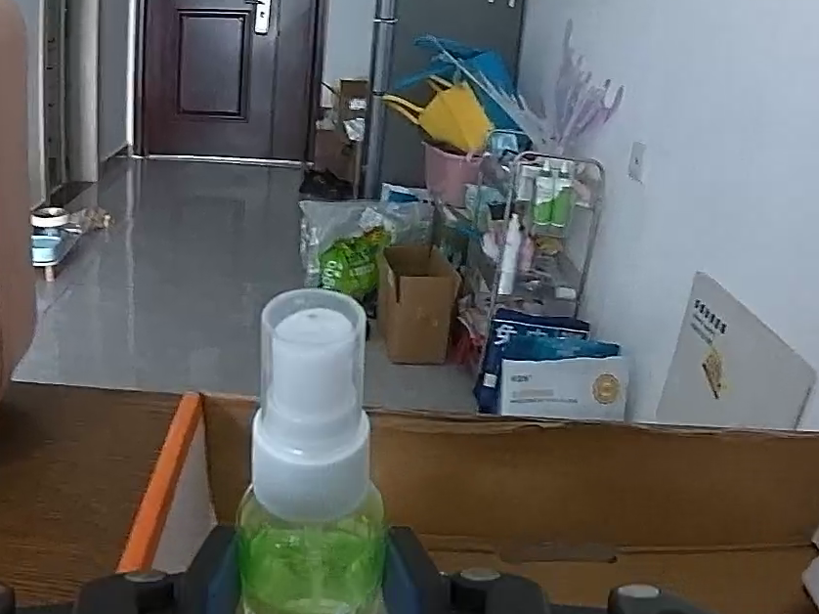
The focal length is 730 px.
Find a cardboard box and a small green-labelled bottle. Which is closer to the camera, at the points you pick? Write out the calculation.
Cardboard box: pixel (418, 287), depth ≈ 204.7 cm
Small green-labelled bottle: pixel (310, 521), depth ≈ 12.7 cm
Depths: 12.7 < 204.7
Answer: small green-labelled bottle
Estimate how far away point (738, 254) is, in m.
1.137
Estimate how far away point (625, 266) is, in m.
1.624
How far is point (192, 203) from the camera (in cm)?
358.5
